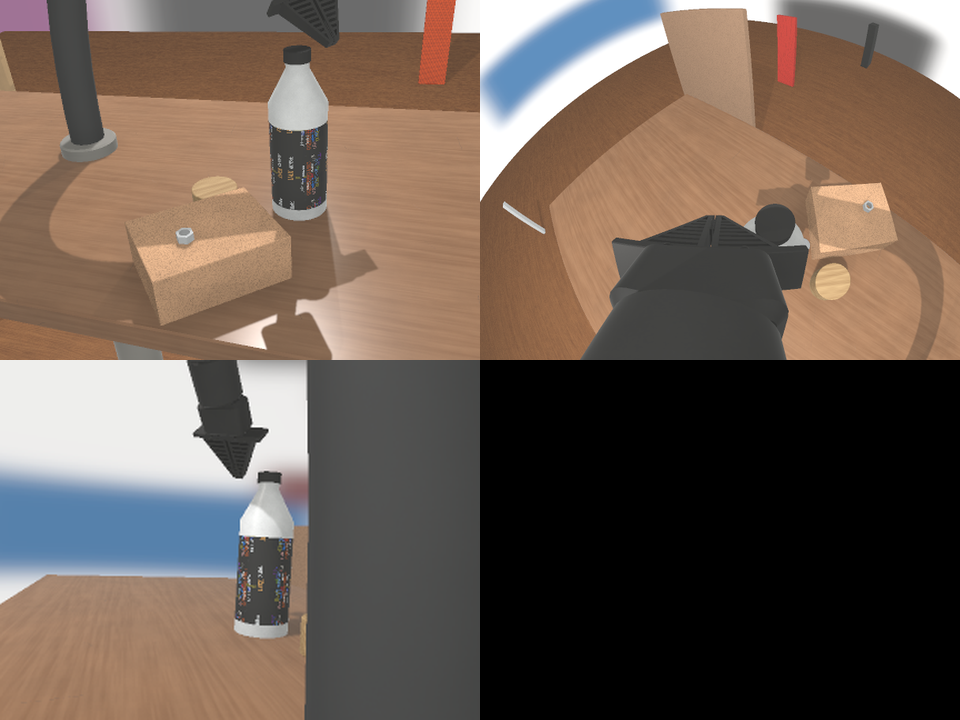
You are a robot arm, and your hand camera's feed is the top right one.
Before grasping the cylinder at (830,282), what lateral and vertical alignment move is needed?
In the plane at right angles to the fingers, the tool must move to align with the cylinder at (830,282) by 154 mm right and 131 mm down.
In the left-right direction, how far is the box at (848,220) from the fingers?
I need to move sideways to line up with the box at (848,220), and the move is 193 mm right.
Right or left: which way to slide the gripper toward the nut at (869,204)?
With the gripper as reference, the nut at (869,204) sits to the right.
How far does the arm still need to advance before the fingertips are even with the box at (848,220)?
Along where the gripper points, the separation between its tips and the box at (848,220) is 115 mm.
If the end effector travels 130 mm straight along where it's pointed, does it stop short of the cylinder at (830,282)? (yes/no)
No
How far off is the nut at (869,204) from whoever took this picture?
The nut at (869,204) is at a depth of 279 mm.
